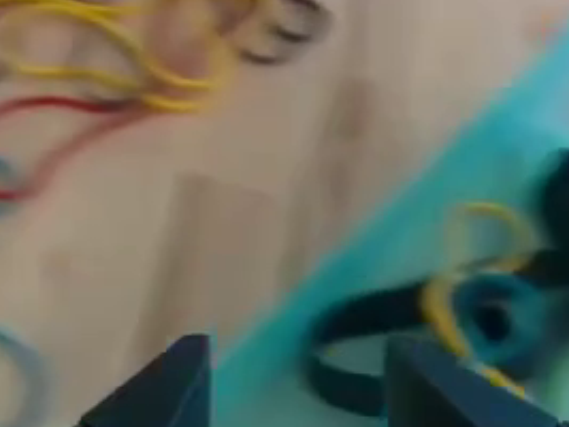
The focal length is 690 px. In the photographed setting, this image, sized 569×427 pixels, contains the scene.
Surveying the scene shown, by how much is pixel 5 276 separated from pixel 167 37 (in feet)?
0.39

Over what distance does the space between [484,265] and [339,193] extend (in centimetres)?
6.0

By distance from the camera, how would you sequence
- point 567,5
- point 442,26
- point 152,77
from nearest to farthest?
point 152,77 → point 442,26 → point 567,5

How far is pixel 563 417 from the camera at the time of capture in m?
0.24

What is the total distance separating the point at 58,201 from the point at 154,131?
0.04 metres

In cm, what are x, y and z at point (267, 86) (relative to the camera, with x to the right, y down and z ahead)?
(-0.7, -5.0, 28.2)

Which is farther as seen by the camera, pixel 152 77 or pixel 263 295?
pixel 152 77

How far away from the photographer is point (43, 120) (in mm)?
251

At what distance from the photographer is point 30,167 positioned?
9.50 inches

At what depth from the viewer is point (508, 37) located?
1.068 feet

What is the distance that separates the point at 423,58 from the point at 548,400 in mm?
150

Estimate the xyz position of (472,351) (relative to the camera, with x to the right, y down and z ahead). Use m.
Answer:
(0.061, 0.045, 0.228)

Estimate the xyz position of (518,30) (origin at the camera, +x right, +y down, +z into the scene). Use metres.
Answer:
(0.107, -0.083, 0.329)

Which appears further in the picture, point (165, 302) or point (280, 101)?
point (280, 101)

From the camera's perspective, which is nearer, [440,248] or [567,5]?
[440,248]

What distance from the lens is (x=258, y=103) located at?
0.908ft

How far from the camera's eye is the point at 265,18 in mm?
297

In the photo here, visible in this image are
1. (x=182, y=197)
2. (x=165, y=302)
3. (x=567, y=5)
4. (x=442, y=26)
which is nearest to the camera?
(x=165, y=302)

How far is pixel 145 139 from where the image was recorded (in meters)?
0.26

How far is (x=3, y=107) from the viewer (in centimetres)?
25.0

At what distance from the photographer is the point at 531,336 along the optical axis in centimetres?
23.4

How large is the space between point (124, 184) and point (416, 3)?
163 millimetres

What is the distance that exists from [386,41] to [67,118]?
0.461 ft
